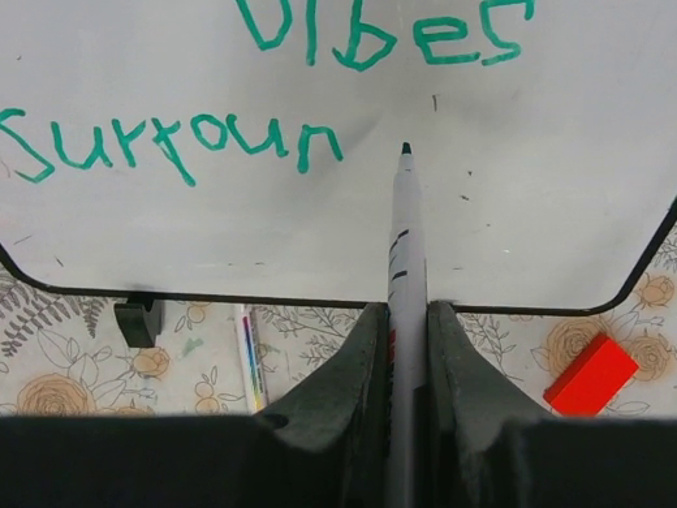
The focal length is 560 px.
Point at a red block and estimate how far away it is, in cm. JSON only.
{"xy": [603, 366], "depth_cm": 31.2}
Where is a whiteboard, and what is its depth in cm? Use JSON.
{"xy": [561, 44], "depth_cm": 17.7}
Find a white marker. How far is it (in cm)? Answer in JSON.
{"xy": [408, 297], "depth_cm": 13.2}
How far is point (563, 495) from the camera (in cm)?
3.1
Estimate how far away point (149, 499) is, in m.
0.031
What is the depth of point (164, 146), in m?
0.205
